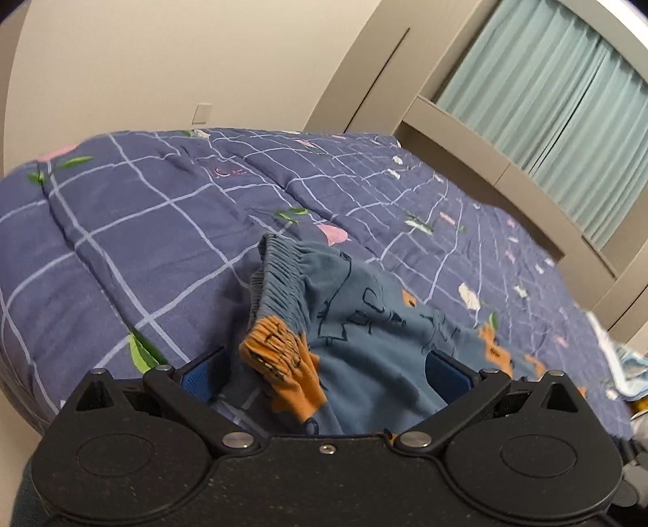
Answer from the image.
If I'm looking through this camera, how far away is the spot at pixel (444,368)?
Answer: I'd estimate 11.7 cm.
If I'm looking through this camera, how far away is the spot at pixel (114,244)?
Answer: I'd estimate 14.1 cm.
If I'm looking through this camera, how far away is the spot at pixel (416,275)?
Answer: I'd estimate 32.4 cm.
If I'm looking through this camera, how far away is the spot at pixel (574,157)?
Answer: I'd estimate 156.1 cm.
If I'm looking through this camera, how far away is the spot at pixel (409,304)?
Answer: I'd estimate 22.6 cm.
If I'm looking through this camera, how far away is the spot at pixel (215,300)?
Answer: I'd estimate 16.0 cm.
